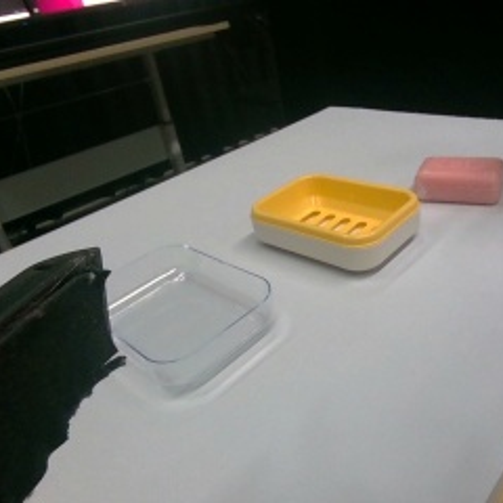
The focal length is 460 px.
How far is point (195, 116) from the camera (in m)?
2.051
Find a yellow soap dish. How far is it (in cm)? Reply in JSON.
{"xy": [334, 235], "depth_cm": 34.3}
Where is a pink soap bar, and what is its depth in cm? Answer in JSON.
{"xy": [453, 179], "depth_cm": 41.5}
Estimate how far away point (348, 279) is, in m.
0.350
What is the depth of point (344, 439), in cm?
23.3
